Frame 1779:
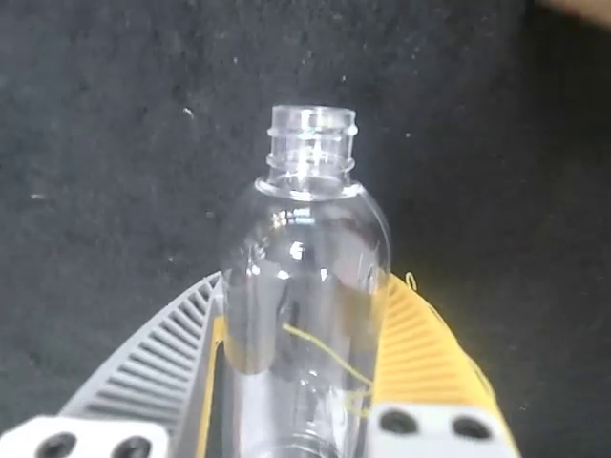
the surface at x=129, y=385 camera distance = 8.4 cm
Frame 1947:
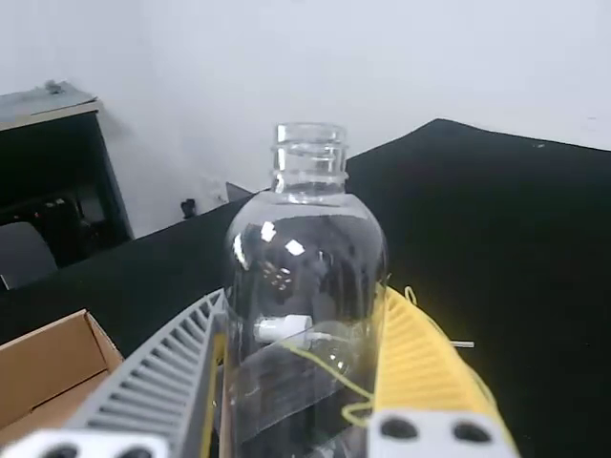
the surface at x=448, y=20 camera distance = 61.6 cm
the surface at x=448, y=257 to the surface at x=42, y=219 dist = 140.1 cm
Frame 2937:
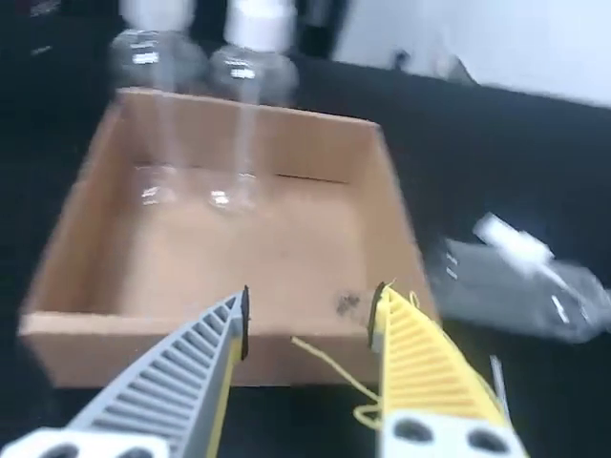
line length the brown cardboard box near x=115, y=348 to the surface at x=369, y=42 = 156.0 cm
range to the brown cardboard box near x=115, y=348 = 17.0 cm
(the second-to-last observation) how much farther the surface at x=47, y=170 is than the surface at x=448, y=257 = 98.4 cm
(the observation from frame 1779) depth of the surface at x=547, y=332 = 14.6 cm
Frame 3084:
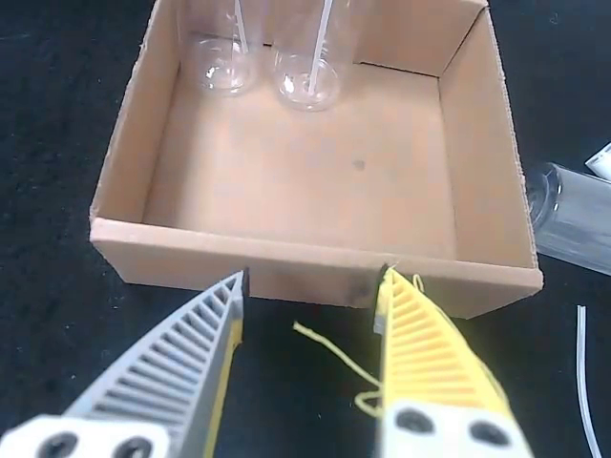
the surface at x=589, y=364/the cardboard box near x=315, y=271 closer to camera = the cardboard box near x=315, y=271
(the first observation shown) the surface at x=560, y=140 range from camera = 12.2 cm
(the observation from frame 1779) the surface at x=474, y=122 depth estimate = 12.0 cm
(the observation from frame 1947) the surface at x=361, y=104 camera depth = 82.6 cm
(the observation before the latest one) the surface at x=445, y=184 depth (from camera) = 33.9 cm
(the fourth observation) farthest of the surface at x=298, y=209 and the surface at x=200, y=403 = the surface at x=298, y=209
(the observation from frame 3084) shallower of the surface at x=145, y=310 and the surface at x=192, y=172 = the surface at x=145, y=310
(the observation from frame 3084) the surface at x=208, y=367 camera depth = 9.3 cm
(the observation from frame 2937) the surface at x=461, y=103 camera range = 42.9 cm
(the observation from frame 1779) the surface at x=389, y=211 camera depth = 13.0 cm
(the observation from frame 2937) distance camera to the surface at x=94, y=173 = 21.0 cm
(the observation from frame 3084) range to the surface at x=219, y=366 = 10.1 cm
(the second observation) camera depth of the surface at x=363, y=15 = 73.8 cm
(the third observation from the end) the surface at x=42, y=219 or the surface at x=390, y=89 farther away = the surface at x=42, y=219
